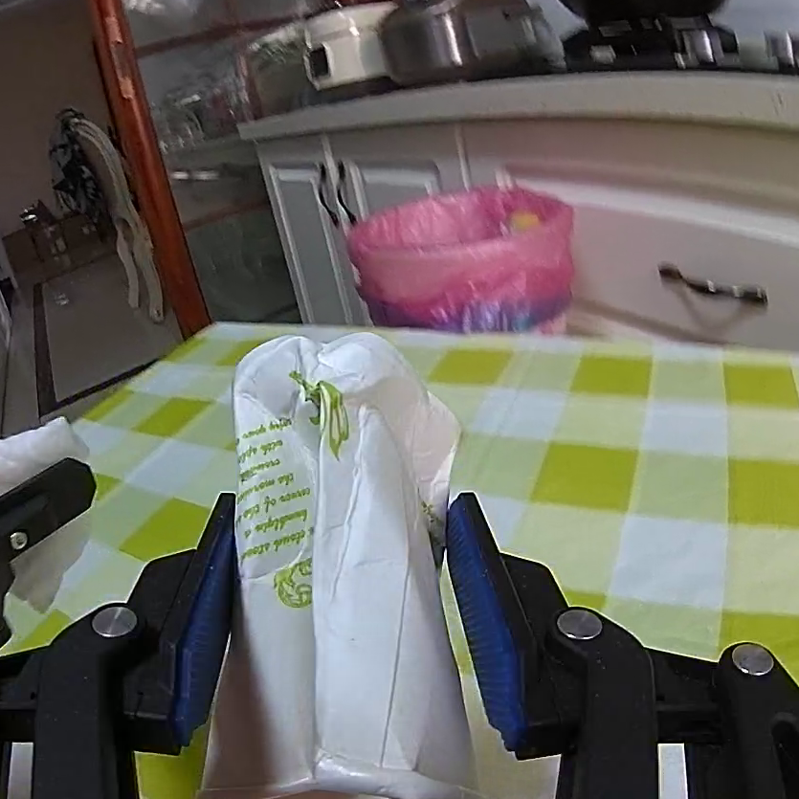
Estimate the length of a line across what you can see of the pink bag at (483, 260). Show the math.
Physical size ≈ 21.5 cm
Edge pixels: (352, 260), (572, 260)
Apparent size = 572 − 352 = 220 px
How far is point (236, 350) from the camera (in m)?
0.59
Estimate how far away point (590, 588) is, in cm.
24.5
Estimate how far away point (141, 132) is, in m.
1.32
